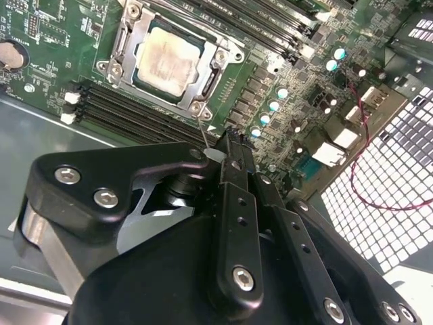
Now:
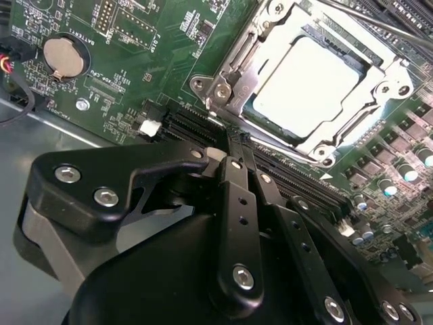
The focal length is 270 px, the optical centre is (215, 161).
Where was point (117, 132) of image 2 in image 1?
[57, 106]
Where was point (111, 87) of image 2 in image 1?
[46, 74]
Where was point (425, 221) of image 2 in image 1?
[298, 159]
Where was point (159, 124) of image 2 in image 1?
[78, 95]
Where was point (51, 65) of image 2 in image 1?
[3, 61]
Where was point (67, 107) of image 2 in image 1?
[20, 91]
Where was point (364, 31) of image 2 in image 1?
[196, 20]
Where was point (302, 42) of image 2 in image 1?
[155, 30]
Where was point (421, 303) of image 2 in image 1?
hidden
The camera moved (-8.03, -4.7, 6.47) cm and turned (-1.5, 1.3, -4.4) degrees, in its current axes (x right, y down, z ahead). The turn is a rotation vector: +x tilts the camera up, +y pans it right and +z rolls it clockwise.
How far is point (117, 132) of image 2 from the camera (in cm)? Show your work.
In image 1: (57, 106)
Lens distortion: small
Without the rotation = (57, 106) rotated by (1.5, -1.3, 4.4) degrees = (53, 85)
Parallax in x = 53 - 117 = -64 px
Pixels from centre = 53 - 215 = -162 px
Depth = (focal length * move right - pixels from centre * move ahead) / parallax = (270 * (-8.03) - (-162) * 6.47) / (-64) = (-2168.1 - (-1048.14)) / (-64) = -1119.96 / (-64) = 17.5 cm
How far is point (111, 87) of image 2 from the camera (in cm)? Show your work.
In image 1: (46, 74)
Lens distortion: small
Without the rotation = (46, 74) rotated by (1.5, -1.3, 4.4) degrees = (43, 51)
Parallax in x = 43 - 111 = -68 px
Pixels from centre = 43 - 215 = -172 px
Depth = (focal length * move right - pixels from centre * move ahead) / parallax = (270 * (-8.03) - (-172) * 6.47) / (-68) = (-2168.1 - (-1112.84)) / (-68) = -1055.26 / (-68) = 15.5 cm
